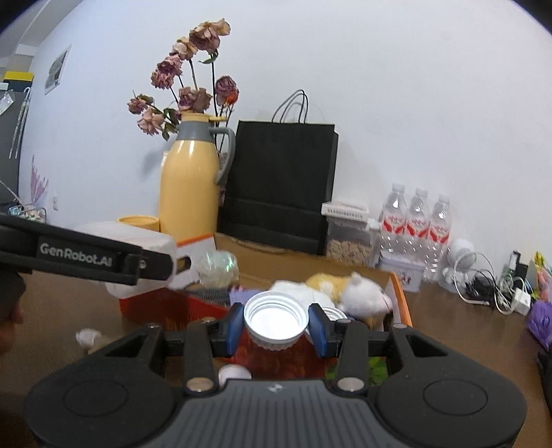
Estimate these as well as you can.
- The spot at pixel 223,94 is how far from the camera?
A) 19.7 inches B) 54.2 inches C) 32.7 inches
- A
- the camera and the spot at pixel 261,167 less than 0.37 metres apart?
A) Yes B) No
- B
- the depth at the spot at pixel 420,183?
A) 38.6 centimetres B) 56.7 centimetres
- B
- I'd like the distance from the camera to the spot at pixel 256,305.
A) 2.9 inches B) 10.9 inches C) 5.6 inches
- C
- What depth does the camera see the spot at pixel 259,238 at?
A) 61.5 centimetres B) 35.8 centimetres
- A
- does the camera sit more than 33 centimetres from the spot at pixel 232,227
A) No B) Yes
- B
